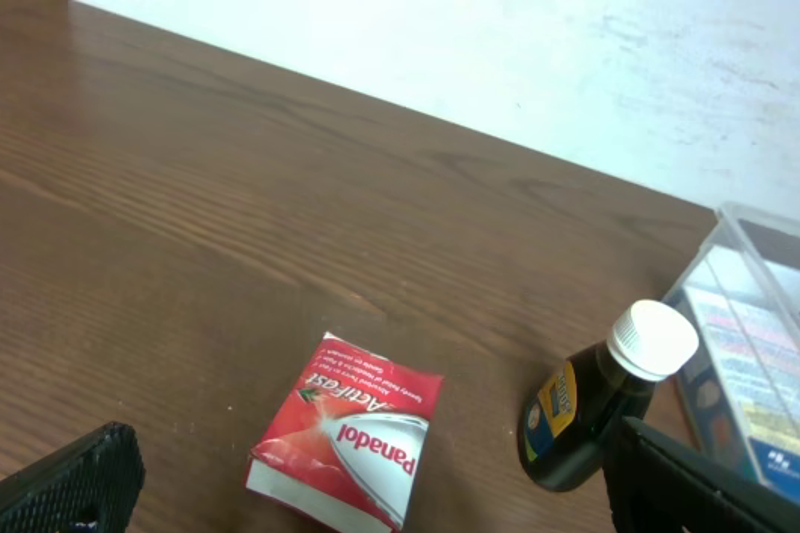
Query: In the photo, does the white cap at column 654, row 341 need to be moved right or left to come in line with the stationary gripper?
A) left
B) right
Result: A
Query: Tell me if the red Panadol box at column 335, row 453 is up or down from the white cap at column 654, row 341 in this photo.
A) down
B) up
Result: A
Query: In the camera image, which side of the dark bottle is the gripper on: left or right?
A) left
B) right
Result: A
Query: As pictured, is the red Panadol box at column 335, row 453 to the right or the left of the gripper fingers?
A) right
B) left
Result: B
